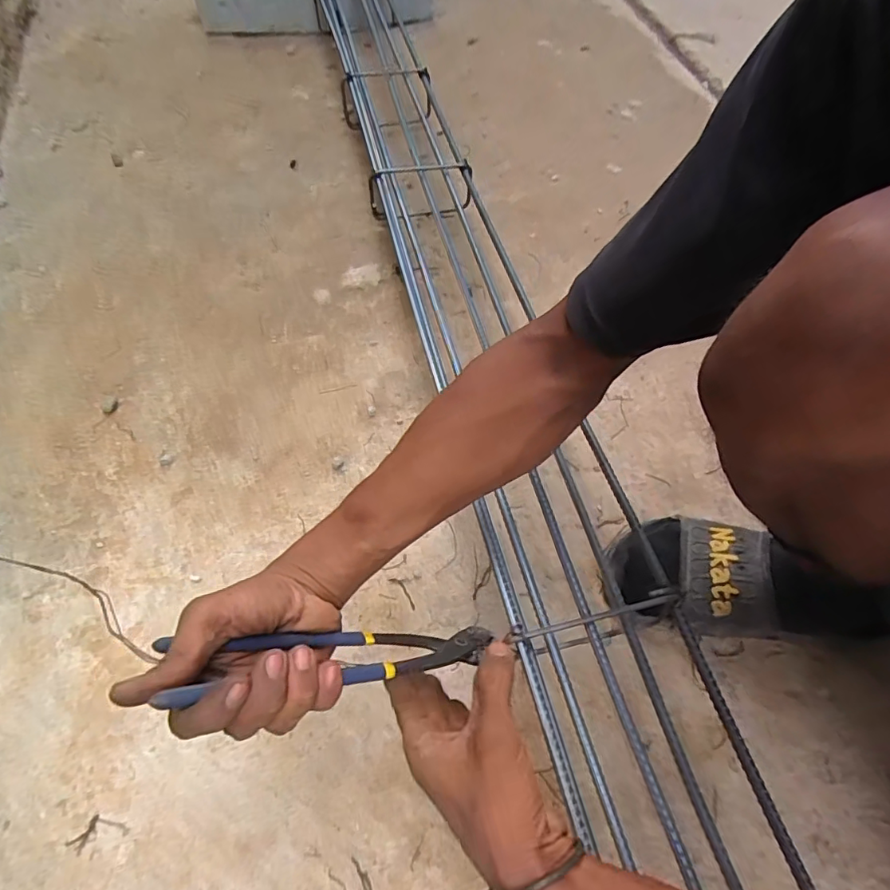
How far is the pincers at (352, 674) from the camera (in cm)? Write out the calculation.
Opposite edges: (150, 697), (484, 650)
Actual size ≈ 21.4 cm
Size in pixels = sqrt((484 - 150)^2 + (697 - 650)^2) = 337 px
Focal length ≈ 500 px
Depth = focal length * actual size / size in pixels = 500 * 21.4 / 337 = 31.8 cm
